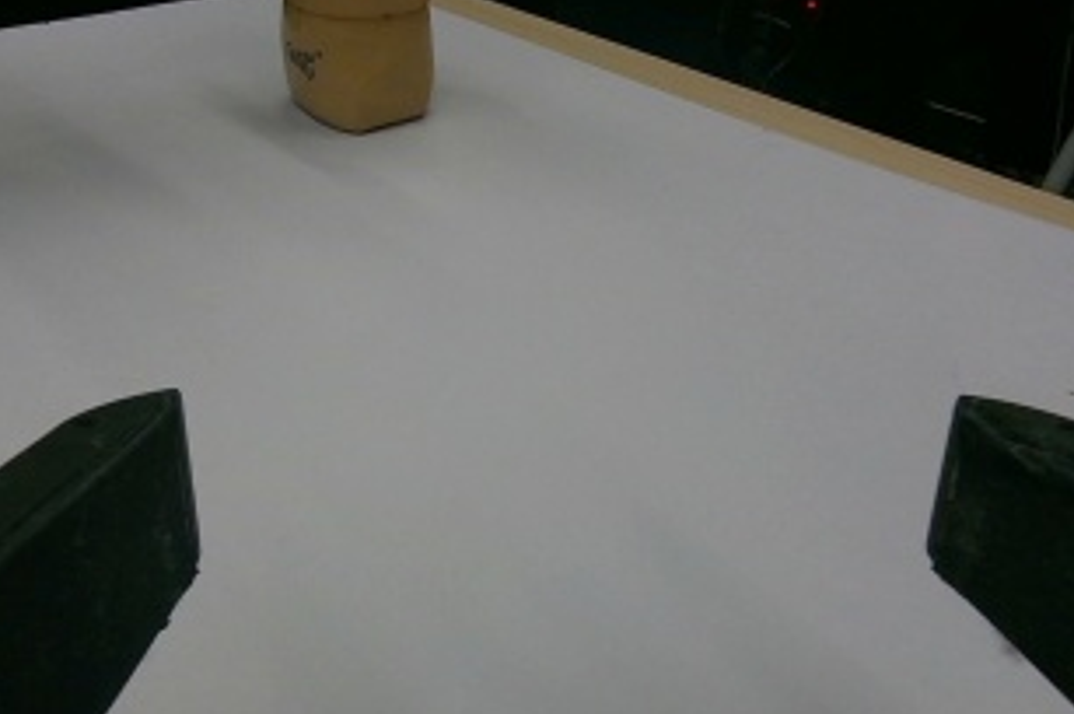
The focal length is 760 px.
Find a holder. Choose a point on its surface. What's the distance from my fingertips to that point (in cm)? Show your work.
Where the fingertips would meet: pixel (555, 428), depth ≈ 11.2 cm
Holder: pixel (358, 36), depth ≈ 35.9 cm
Ahead = object depth - fingertip depth = 35.9 - 11.2 = 24.7 cm
Right of the fingertips ≈ -7.3 cm
Down from the fingertips ≈ -16.8 cm
Total distance = sqrt(ahead^2 + right^2 + down^2) = sqrt(24.7^2 + (-7.3)^2 + (-16.8)^2) = 30.8 cm
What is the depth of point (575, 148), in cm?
38.6
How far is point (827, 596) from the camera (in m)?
0.19
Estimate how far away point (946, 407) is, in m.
0.25
